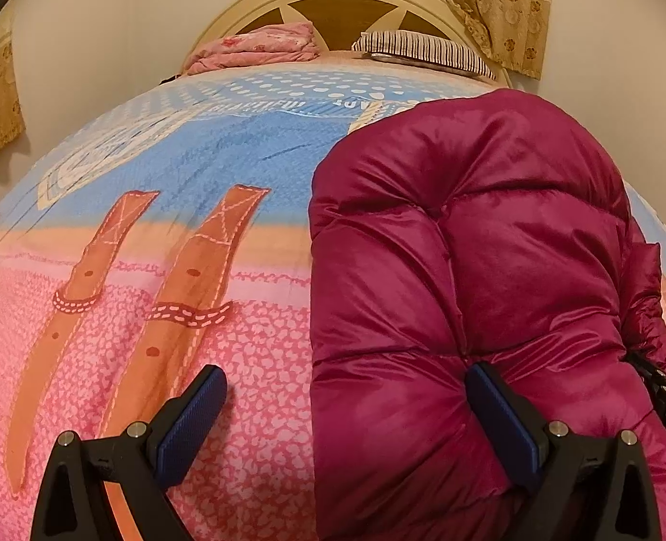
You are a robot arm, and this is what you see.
1. distance camera pixel (285, 240)
Report lengths in cm. Just the number.
18.6
2. Guess how far the folded pink blanket at (255, 49) is from the lens. Report lengths in cm. Just the number.
92.2
3. Ranking pixel (191, 324) and the bedspread at (149, 168) by distance from the camera, which comes out farther?
bedspread at (149, 168)
4. What distance separates the striped pillow at (422, 49) from the camera? Report lengths in cm. Just the number.
95.9
5. Need the farther of pixel (229, 299) and pixel (549, 87) from the camera.
pixel (549, 87)
6. Please verify whether the lens is less than 4.6 centimeters from pixel (420, 360).
No.
7. ok so pixel (392, 86) and pixel (233, 329), which one is further away from the camera in this shot
pixel (392, 86)
8. Kindly provide the distance between the bedspread at (149, 168) and pixel (233, 329). Report lengths in cm. Just the number.
24.5
